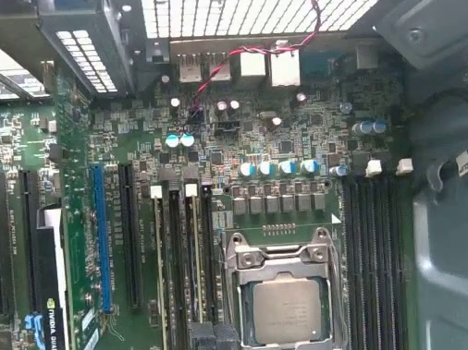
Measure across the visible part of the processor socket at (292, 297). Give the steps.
Physical size ≈ 7.6 cm
Edge pixels: (225, 301), (340, 295)
Size in the image = √((340 - 225)² + (301 - 295)²) = 115 px
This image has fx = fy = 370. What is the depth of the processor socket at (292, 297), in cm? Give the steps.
Distance = focal length × physical size / size in the image = 370 × 7.6 / 115 = 24.5 cm
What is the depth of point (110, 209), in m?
0.235
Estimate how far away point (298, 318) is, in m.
0.234
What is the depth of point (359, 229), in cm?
24.3
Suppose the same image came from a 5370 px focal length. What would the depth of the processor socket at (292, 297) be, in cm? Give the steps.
Distance = focal length × physical size / size in the image = 5370 × 7.6 / 115 = 354.9 cm
